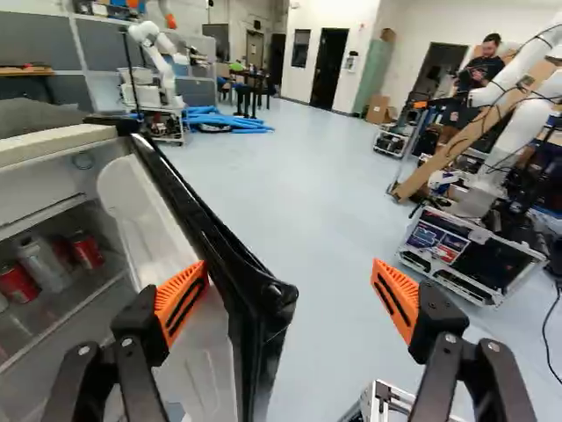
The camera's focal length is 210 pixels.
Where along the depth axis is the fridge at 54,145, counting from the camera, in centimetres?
It's 31 centimetres away.
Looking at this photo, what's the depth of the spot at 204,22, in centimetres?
It's about 652 centimetres away.
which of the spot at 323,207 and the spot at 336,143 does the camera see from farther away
Probably the spot at 336,143.
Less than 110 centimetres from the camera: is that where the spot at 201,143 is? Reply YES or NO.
NO
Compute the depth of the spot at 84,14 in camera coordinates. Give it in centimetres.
Close to 203 centimetres.
